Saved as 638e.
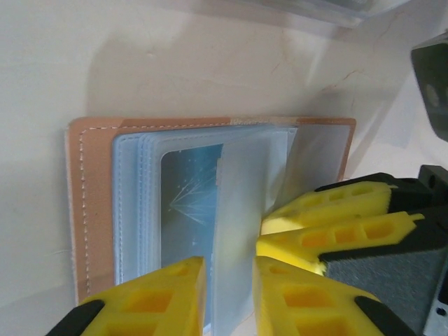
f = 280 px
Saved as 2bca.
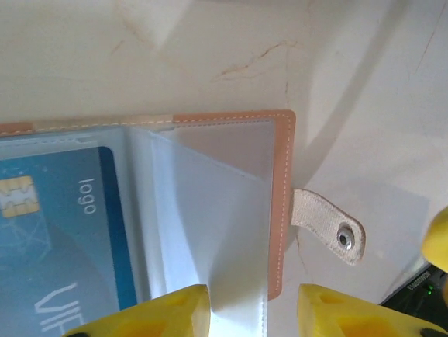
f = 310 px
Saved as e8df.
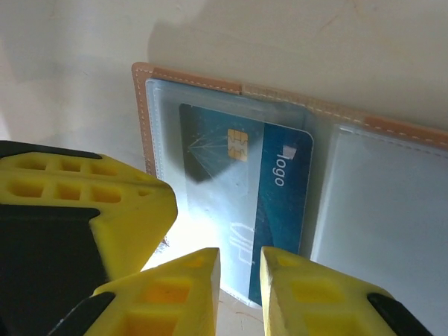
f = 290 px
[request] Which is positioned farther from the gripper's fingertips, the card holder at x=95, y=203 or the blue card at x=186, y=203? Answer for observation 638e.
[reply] card holder
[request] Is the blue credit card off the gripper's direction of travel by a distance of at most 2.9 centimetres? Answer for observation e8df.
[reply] Yes.
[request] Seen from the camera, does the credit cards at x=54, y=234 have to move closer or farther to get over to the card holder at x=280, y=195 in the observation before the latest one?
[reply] farther
